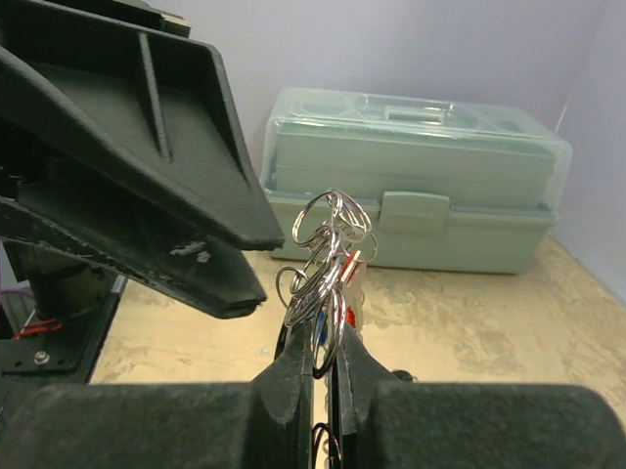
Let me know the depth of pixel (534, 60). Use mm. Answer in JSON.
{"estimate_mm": 721}

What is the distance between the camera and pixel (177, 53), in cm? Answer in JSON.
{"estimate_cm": 13.9}

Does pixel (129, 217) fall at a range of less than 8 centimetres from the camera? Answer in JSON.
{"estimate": false}

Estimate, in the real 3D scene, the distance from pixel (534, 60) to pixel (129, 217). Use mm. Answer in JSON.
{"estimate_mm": 798}

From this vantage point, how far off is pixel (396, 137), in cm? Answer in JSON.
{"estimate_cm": 53.2}

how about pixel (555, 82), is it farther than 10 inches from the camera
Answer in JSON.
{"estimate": true}

